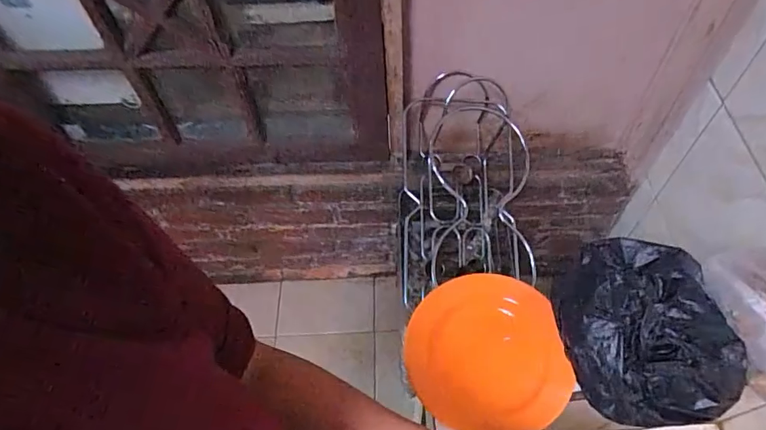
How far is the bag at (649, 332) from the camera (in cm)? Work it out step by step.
Edges: (561, 338), (740, 338)
True span ≈ 22.0 cm
Apparent span = 740 - 561 = 179 px
Focal length ≈ 480 px
Depth = focal length * true span / apparent span = 480 * 22.0 / 179 = 59.0 cm
